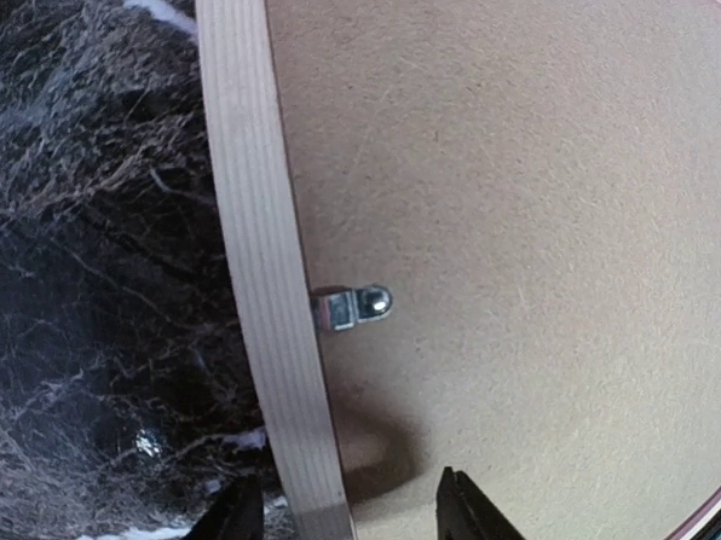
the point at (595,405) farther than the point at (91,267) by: 3.8 centimeters
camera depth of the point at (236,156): 7.6 centimeters
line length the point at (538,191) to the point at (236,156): 8.0 centimeters
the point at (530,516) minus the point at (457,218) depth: 2.1 centimeters
